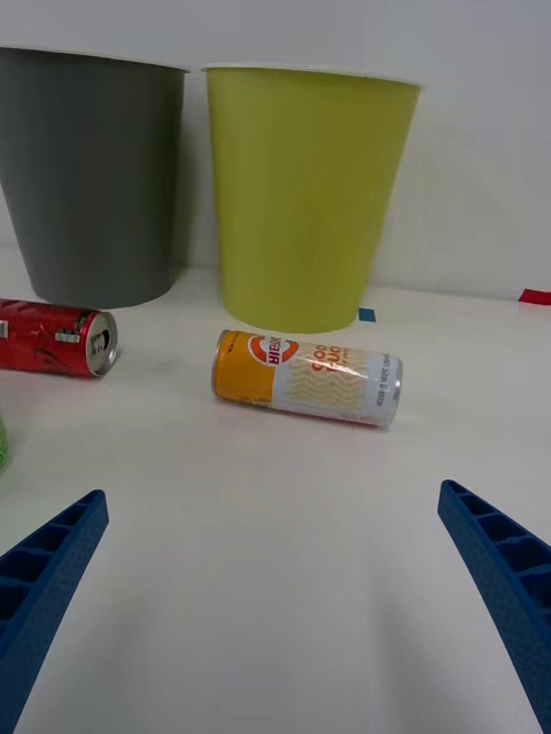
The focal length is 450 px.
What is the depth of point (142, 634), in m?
0.195
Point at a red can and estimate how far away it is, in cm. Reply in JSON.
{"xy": [33, 337], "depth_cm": 34.1}
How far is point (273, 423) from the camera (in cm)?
33.4
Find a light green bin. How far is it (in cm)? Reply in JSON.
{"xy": [303, 187], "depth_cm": 38.5}
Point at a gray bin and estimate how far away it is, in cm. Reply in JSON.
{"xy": [88, 172], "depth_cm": 40.4}
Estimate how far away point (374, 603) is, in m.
0.216
